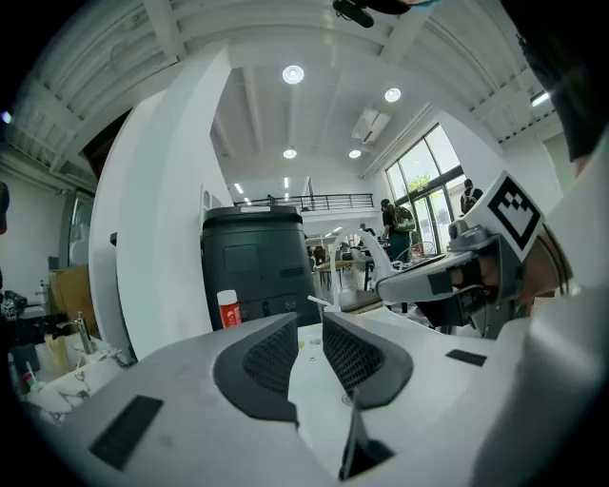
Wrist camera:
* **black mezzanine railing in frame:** 1
